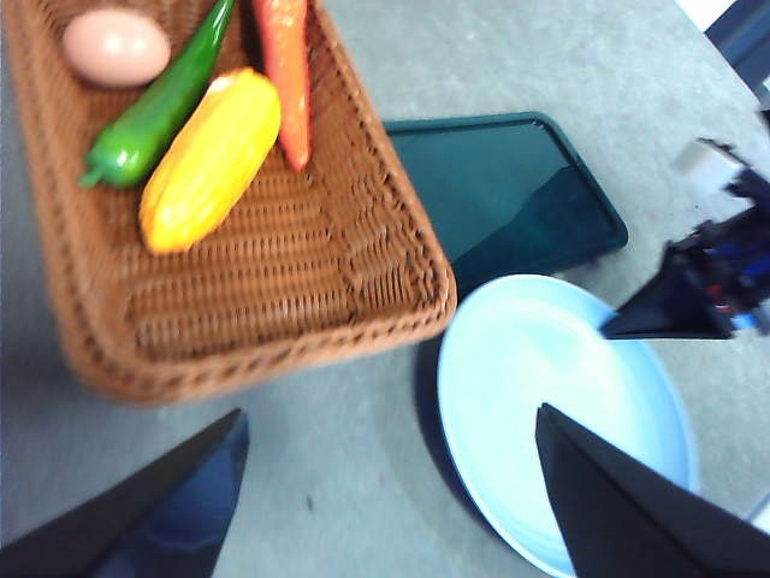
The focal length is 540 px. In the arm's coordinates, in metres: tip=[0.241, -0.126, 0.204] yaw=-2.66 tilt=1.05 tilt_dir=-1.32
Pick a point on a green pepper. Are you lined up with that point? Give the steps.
Green pepper: at (129, 147)
Where the gripper would land, going straight down: (251, 570)
Gap right in the image ≈ -0.105 m
Gap up in the image ≈ 0.187 m
Image right, in the arm's axes = (cos(yaw), sin(yaw)) = (cos(-2.66), sin(-2.66)) = (-0.886, -0.463)
Image up, in the arm's axes = (-sin(yaw), cos(yaw)) = (0.463, -0.886)
Move = gap right × image right + gap up × image up = -0.105 × (-0.886, -0.463) + 0.187 × (0.463, -0.886) = (0.180, -0.117) m
Goal = tip + move = (0.241, -0.126) + (0.180, -0.117) = (0.421, -0.243) m
Distance to move = √(0.180² + (-0.117)²) = 0.215 m
Lined up (within 0.02 m)? 0.215 ≥ 0.02, so no
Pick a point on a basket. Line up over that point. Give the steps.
Basket: at (325, 267)
Where the gripper would land, going straight down: (251, 570)
Gap right in the image ≈ 0.017 m
Gap up in the image ≈ 0.174 m
Image right, in the arm's axes = (cos(yaw), sin(yaw)) = (cos(-2.66), sin(-2.66)) = (-0.886, -0.463)
Image up, in the arm's axes = (-sin(yaw), cos(yaw)) = (0.463, -0.886)
Move = gap right × image right + gap up × image up = 0.017 × (-0.886, -0.463) + 0.174 × (0.463, -0.886) = (0.065, -0.162) m
Goal = tip + move = (0.241, -0.126) + (0.065, -0.162) = (0.306, -0.288) m
Distance to move = √(0.065² + (-0.162)²) = 0.175 m
Lined up before the move (within 0.02 m)? 0.175 ≥ 0.02, so no
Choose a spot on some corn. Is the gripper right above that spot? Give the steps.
Corn: at (218, 153)
Where the gripper would land, going straight down: (251, 570)
Gap right in the image ≈ -0.061 m
Gap up in the image ≈ 0.192 m
Image right, in the arm's axes = (cos(yaw), sin(yaw)) = (cos(-2.66), sin(-2.66)) = (-0.886, -0.463)
Image up, in the arm's axes = (-sin(yaw), cos(yaw)) = (0.463, -0.886)
Move = gap right × image right + gap up × image up = -0.061 × (-0.886, -0.463) + 0.192 × (0.463, -0.886) = (0.143, -0.142) m
Goal = tip + move = (0.241, -0.126) + (0.143, -0.142) = (0.384, -0.268) m
Distance to move = √(0.143² + (-0.142)²) = 0.202 m
Lined up (within 0.02 m)? 0.202 ≥ 0.02, so no
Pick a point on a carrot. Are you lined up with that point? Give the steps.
Carrot: at (292, 87)
Where the gripper would land, going straight down: (251, 570)
Gap right in the image ≈ -0.029 m (as if seen from straight overhead; perspective puts the point's pixel right of the landing spot)
Gap up in the image ≈ 0.276 m
Image right, in the arm's axes = (cos(yaw), sin(yaw)) = (cos(-2.66), sin(-2.66)) = (-0.886, -0.463)
Image up, in the arm's axes = (-sin(yaw), cos(yaw)) = (0.463, -0.886)
Move = gap right × image right + gap up × image up = -0.029 × (-0.886, -0.463) + 0.276 × (0.463, -0.886) = (0.153, -0.231) m
Goal = tip + move = (0.241, -0.126) + (0.153, -0.231) = (0.394, -0.357) m
Distance to move = √(0.153² + (-0.231)²) = 0.277 m
Lined up (within 0.02 m)? 0.277 ≥ 0.02, so no
